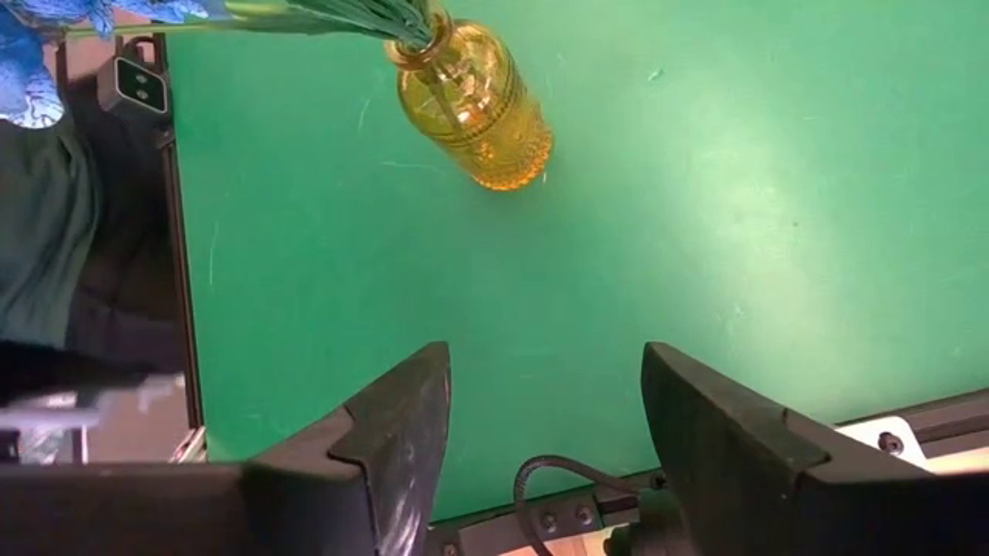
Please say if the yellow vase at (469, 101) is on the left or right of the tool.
left

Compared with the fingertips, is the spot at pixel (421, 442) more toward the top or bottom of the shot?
bottom

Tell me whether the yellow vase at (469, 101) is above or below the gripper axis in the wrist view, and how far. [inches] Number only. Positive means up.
2.1

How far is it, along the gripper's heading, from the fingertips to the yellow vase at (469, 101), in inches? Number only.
5.6

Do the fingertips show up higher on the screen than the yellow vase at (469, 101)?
no

